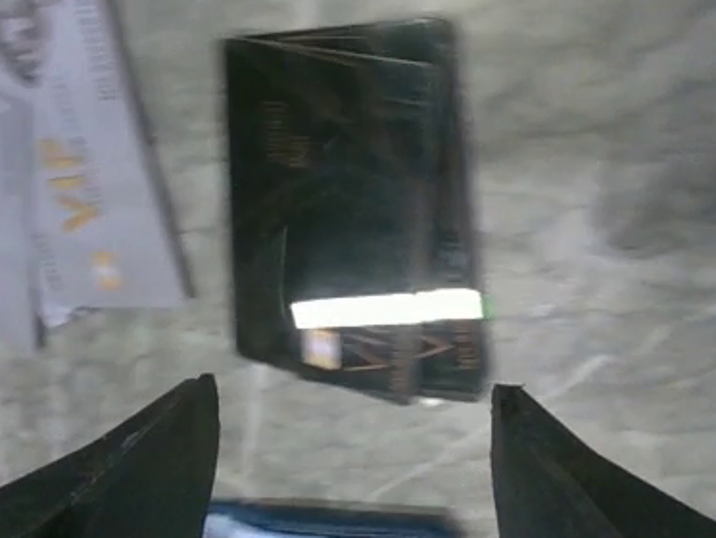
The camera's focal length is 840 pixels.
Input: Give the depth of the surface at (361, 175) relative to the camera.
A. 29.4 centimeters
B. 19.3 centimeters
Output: B.
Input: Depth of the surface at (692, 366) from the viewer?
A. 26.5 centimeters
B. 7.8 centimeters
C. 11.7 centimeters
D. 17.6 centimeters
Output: D.
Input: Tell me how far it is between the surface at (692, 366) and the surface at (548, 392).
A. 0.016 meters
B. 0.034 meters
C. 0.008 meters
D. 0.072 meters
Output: B.
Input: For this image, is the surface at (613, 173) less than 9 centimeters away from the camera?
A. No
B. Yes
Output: A.
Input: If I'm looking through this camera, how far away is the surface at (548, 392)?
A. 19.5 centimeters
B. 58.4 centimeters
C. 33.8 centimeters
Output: A.
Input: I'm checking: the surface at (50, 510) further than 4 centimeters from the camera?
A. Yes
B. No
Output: A.
